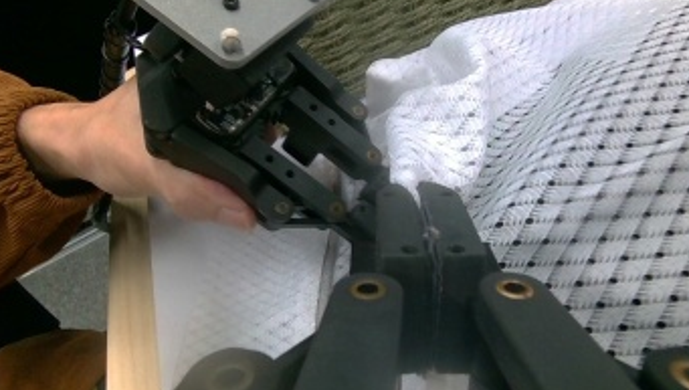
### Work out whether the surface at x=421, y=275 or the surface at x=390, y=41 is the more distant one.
the surface at x=390, y=41

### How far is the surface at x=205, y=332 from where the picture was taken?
approximately 22.3cm

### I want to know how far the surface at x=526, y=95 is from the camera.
approximately 20.0cm

